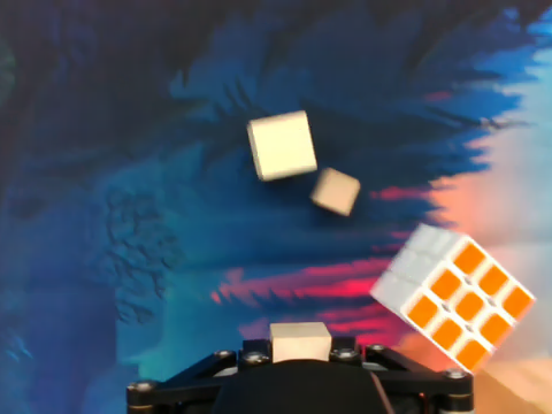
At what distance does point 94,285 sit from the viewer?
0.300 m

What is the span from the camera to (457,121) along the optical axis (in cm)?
32.0

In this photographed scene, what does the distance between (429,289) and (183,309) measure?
0.464ft

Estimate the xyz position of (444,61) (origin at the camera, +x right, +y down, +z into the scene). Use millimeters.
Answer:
(103, -89, 315)

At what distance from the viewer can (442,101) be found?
0.317 m

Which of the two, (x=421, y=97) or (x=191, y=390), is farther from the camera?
(x=421, y=97)

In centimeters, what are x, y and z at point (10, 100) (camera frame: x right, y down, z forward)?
(-14.1, -5.7, 28.7)

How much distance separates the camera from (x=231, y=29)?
29.8cm

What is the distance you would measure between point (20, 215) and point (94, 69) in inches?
3.53

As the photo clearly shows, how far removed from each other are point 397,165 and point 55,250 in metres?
0.204

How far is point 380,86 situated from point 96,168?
171mm

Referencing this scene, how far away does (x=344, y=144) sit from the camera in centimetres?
31.2

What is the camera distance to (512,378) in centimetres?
30.7

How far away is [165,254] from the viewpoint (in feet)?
0.996

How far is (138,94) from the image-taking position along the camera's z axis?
295mm

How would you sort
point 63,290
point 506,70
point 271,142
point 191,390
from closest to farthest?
point 191,390 → point 271,142 → point 63,290 → point 506,70

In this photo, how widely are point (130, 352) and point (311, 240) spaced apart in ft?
0.405

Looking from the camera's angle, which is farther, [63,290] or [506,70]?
[506,70]

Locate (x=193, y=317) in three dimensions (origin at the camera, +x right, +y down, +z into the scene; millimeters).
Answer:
(-48, 65, 308)

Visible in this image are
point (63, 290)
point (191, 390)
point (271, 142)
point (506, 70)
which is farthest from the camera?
point (506, 70)

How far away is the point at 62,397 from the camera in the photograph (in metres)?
0.303

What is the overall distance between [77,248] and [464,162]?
0.775 feet
